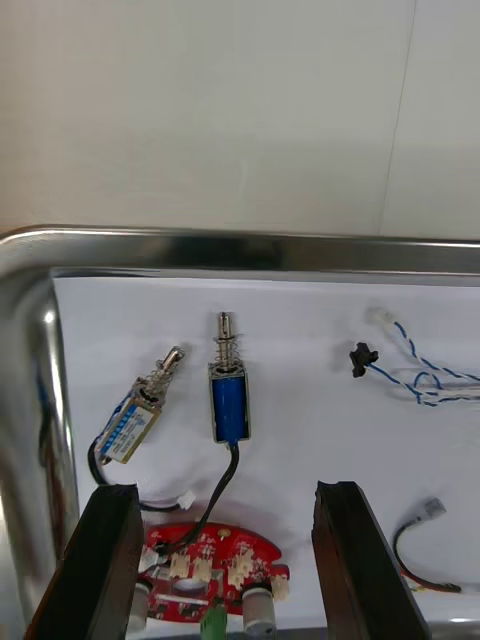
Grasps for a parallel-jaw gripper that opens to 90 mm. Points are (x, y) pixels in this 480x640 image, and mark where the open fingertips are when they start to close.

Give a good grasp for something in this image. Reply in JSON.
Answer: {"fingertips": [[330, 336], [381, 377]]}

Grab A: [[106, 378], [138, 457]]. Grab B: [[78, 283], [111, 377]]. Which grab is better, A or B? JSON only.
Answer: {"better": "A", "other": "misses"}

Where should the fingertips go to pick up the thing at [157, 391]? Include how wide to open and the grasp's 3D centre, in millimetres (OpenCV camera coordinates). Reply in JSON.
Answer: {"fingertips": [[94, 391], [172, 430]], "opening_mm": 37, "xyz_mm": [-40, 42, 165]}

